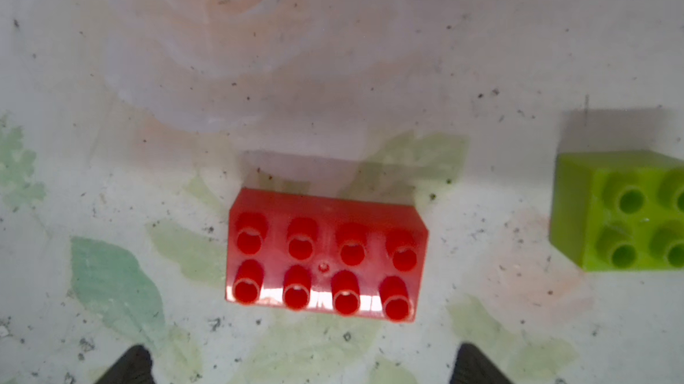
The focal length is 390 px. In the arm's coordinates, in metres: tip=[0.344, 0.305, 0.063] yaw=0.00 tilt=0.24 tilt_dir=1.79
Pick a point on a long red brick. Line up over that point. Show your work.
Long red brick: pixel (324, 256)
Spot straight below the gripper: (309, 283)
Error right in the image ≈ 0.004 m
Error up in the image ≈ 0.008 m
Image right, in the arm's axes = (cos(yaw), sin(yaw)) = (cos(0.00), sin(0.00)) = (1.000, 0.000)
Image up, in the arm's axes = (-sin(yaw), cos(yaw)) = (0.000, 1.000)
Move = error right × image right + error up × image up = 0.004 × (1.000, 0.000) + 0.008 × (0.000, 1.000) = (0.004, 0.008) m
New position = tip + move = (0.344, 0.305) + (0.004, 0.008) = (0.348, 0.313) m
Length of the move = √(0.004² + 0.008²) = 0.009 m
Lined up already (within 0.02 m)? 0.009 < 0.02, so yes
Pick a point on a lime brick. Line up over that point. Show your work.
Lime brick: pixel (627, 211)
Spot straight below the gripper: (309, 283)
Error right in the image ≈ 0.095 m
Error up in the image ≈ 0.027 m
Image right, in the arm's axes = (cos(yaw), sin(yaw)) = (cos(0.00), sin(0.00)) = (1.000, 0.000)
Image up, in the arm's axes = (-sin(yaw), cos(yaw)) = (0.000, 1.000)
Move = error right × image right + error up × image up = 0.095 × (1.000, 0.000) + 0.027 × (0.000, 1.000) = (0.095, 0.027) m
New position = tip + move = (0.344, 0.305) + (0.095, 0.027) = (0.439, 0.332) m
Length of the move = √(0.095² + 0.027²) = 0.099 m
Lined up already (within 0.02 m)? 0.099 ≥ 0.02, so no
